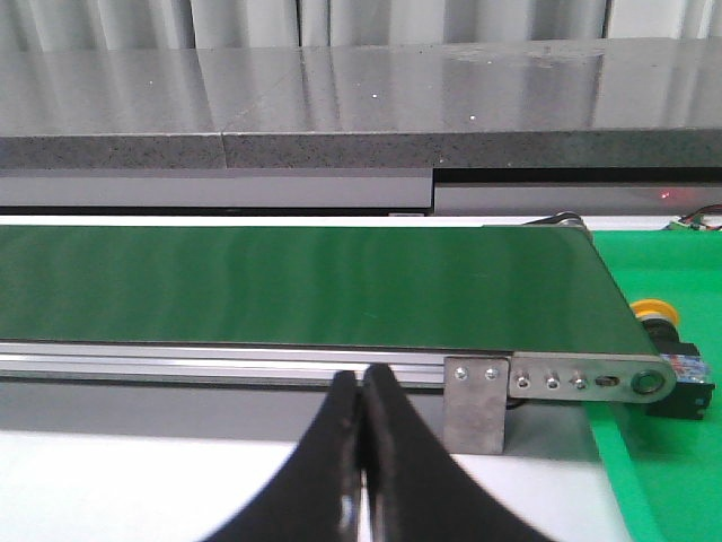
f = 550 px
Edge to edge, the metal bracket spans 0.03 m.
The distance from the camera to the metal bracket is 0.29 m.
